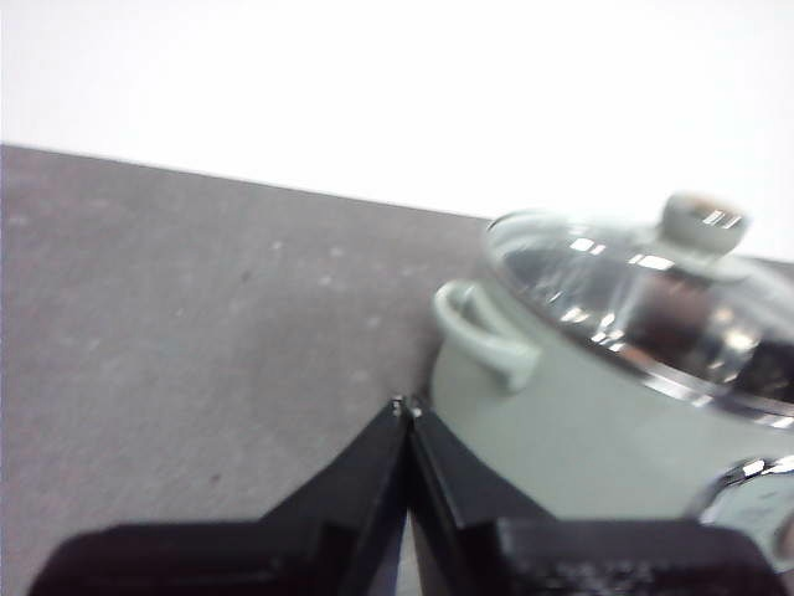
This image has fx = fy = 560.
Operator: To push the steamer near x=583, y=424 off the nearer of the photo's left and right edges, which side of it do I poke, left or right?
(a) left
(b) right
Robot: a
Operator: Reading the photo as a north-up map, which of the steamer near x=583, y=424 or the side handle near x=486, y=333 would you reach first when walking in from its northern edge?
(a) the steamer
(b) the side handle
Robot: b
